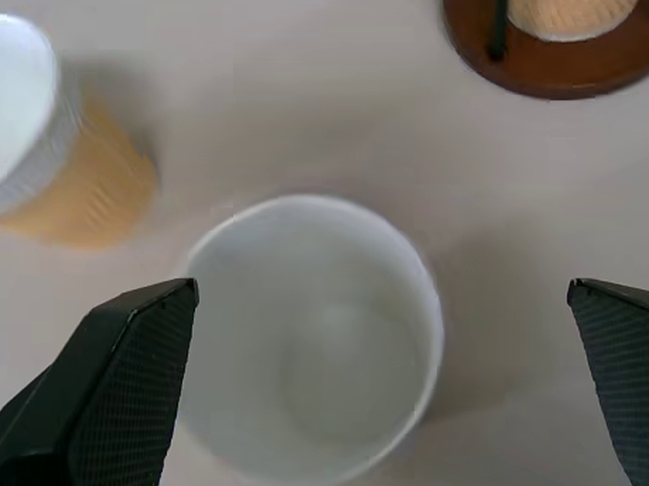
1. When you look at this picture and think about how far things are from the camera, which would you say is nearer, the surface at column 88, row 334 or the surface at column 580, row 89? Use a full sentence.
Of the surface at column 88, row 334 and the surface at column 580, row 89, the camera is closer to the surface at column 88, row 334.
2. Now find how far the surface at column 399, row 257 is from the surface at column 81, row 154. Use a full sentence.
The surface at column 81, row 154 and the surface at column 399, row 257 are 12.1 centimeters apart.
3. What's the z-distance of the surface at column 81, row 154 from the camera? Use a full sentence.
Relative to the camera, the surface at column 81, row 154 sits at a depth of 19.7 centimeters.
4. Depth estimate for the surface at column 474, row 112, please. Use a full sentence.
Measured from the camera, the surface at column 474, row 112 is 24.2 centimeters away.
